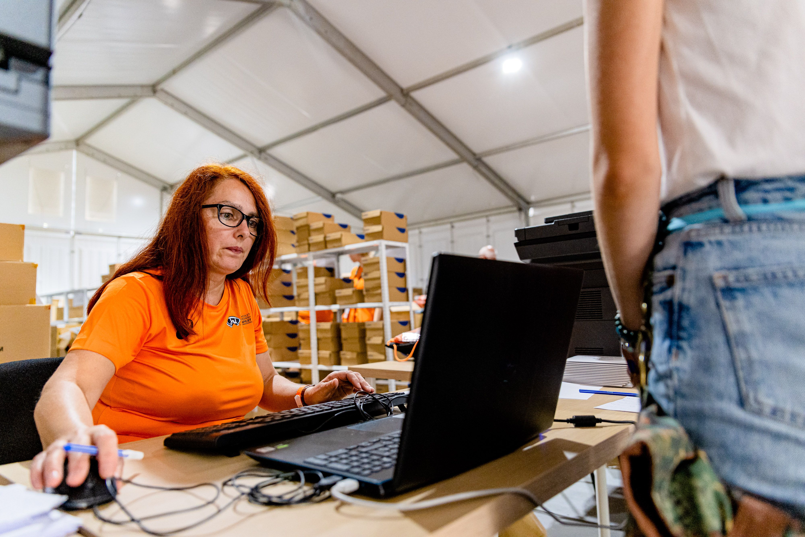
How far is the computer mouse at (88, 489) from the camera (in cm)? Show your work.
Edges: (50, 491), (98, 470)
True span ~ 6.3 cm
Span in pixels = sqrt((98 - 50)**2 + (491 - 470)**2) = 52 px
Focal length ~ 470 px
Depth = focal length * true span / span in pixels = 470 * 6.3 / 52 = 56.9 cm
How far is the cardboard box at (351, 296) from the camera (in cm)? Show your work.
Edges: (335, 297), (363, 294)
True span ~ 27.9 cm
Span in pixels = sqrt((363 - 335)**2 + (297 - 294)**2) = 28 px
Depth = focal length * true span / span in pixels = 470 * 27.9 / 28 = 468.3 cm
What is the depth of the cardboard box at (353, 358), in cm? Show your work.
Edges: (340, 358), (367, 358)
True span ~ 26.7 cm
Span in pixels = 367 - 340 = 27 px
Depth = focal length * true span / span in pixels = 470 * 26.7 / 27 = 464.8 cm
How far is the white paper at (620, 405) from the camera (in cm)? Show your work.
Edges: (595, 407), (639, 411)
True span ~ 9.7 cm
Span in pixels = sqrt((639 - 595)**2 + (411 - 407)**2) = 44 px
Depth = focal length * true span / span in pixels = 470 * 9.7 / 44 = 103.6 cm
